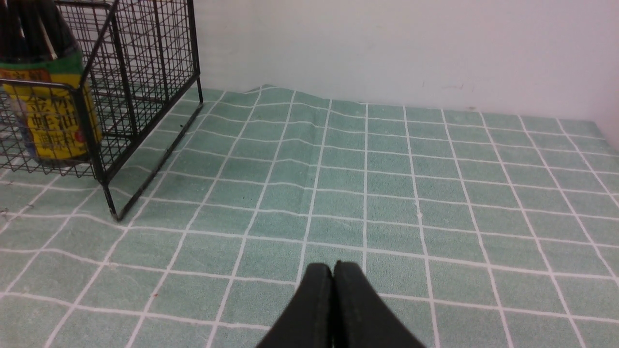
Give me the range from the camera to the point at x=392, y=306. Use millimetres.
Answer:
About 312 mm
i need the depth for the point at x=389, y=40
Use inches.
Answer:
About 21.3 in
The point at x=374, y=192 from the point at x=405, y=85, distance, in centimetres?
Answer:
About 21.1 cm
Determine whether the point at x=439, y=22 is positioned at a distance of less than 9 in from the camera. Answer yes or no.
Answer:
No
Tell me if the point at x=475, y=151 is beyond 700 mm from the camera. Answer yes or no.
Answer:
No
